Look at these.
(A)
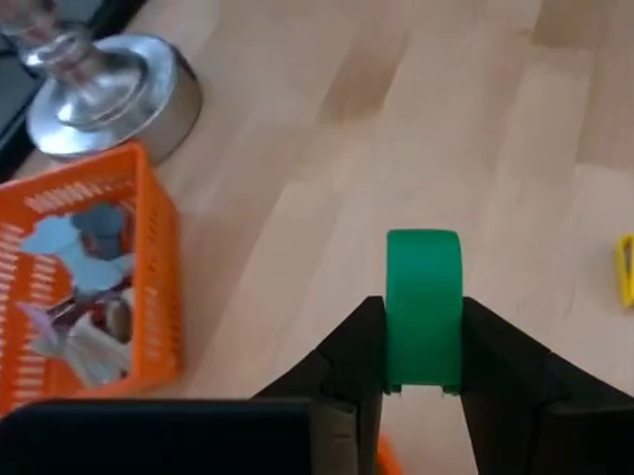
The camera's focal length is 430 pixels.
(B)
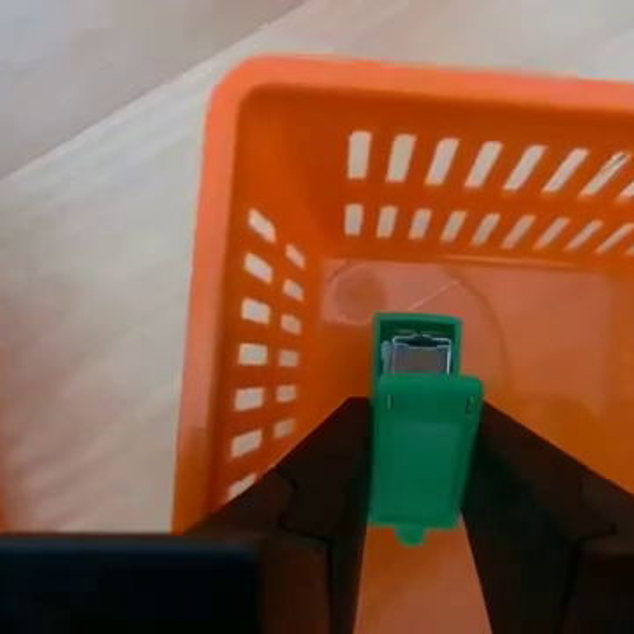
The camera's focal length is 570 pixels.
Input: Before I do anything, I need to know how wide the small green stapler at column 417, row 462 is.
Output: 1.7 cm
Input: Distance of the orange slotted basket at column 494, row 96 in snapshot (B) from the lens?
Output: 8.0 cm
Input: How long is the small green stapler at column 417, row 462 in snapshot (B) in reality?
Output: 4.1 cm
